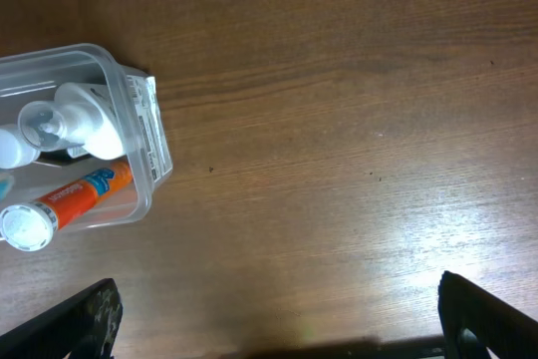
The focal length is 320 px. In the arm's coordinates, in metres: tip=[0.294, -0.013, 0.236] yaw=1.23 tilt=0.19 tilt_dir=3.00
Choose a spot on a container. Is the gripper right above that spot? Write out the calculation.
Container: at (48, 65)
Where the gripper would land: (276, 155)
Gap right in the image ~ -0.163 m
Gap up in the image ~ 0.079 m
Image right, in the arm's axes = (cos(yaw), sin(yaw)) = (cos(1.23), sin(1.23)) = (0.334, 0.942)
Image up, in the arm's axes = (-sin(yaw), cos(yaw)) = (-0.942, 0.334)
Move = gap right * image right + gap up * image up = -0.163 * (0.334, 0.942) + 0.079 * (-0.942, 0.334) = (-0.129, -0.127) m
Goal = tip + move = (0.294, -0.013) + (-0.129, -0.127) = (0.165, -0.140) m
Distance to move = sqrt((-0.129)**2 + (-0.127)**2) = 0.181 m
Lined up (within 0.02 m)? 0.181 >= 0.02, so no
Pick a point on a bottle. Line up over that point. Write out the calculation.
Bottle: at (66, 123)
Where the gripper would land: (276, 155)
Gap right in the image ~ -0.130 m
Gap up in the image ~ 0.042 m
Image right, in the arm's axes = (cos(yaw), sin(yaw)) = (cos(1.23), sin(1.23)) = (0.334, 0.942)
Image up, in the arm's axes = (-sin(yaw), cos(yaw)) = (-0.942, 0.334)
Move = gap right * image right + gap up * image up = -0.130 * (0.334, 0.942) + 0.042 * (-0.942, 0.334) = (-0.083, -0.108) m
Goal = tip + move = (0.294, -0.013) + (-0.083, -0.108) = (0.211, -0.121) m
Distance to move = sqrt((-0.083)**2 + (-0.108)**2) = 0.136 m
Lined up to begin with (within 0.02 m)? 0.136 >= 0.02, so no
